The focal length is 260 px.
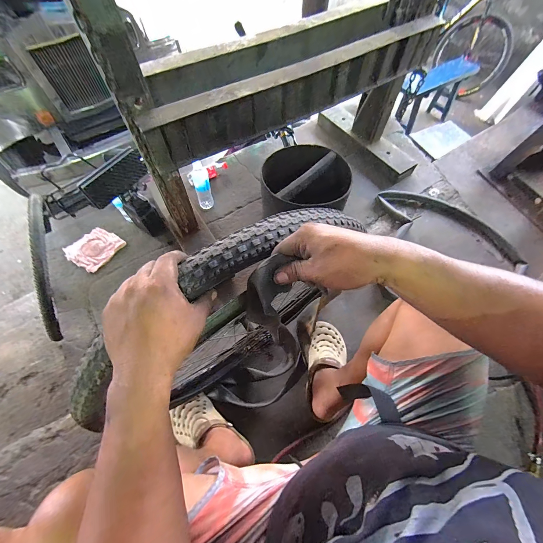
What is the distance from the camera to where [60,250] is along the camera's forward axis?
3.449 feet

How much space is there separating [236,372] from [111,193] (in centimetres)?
71.8

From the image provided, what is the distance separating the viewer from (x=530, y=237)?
1.134 metres

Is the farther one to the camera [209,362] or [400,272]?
[209,362]

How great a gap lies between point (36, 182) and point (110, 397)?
2.170 meters

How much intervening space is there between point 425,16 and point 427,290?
1.081 meters

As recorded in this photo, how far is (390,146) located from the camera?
4.158 feet

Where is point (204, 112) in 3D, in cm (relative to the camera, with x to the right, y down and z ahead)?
(-16.6, -39.4, 65.8)

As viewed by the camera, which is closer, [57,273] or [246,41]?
[246,41]

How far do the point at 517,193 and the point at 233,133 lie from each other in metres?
1.314

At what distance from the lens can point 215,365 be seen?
779 millimetres

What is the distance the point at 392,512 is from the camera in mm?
245

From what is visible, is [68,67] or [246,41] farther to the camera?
[68,67]

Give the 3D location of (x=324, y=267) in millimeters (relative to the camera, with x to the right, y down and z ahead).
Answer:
(58, -4, 286)

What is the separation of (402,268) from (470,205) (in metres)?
1.231

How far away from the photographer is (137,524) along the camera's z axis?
0.798 ft

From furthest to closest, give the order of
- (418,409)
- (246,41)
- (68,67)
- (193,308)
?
(68,67) > (246,41) > (418,409) > (193,308)

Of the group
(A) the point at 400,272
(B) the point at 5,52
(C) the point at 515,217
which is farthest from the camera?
(B) the point at 5,52

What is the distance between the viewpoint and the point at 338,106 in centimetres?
143.9

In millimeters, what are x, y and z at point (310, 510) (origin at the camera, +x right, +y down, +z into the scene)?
(45, 270, 298)

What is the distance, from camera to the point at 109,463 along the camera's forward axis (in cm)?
25.1

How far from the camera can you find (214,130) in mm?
705

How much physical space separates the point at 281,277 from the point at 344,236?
0.091 m
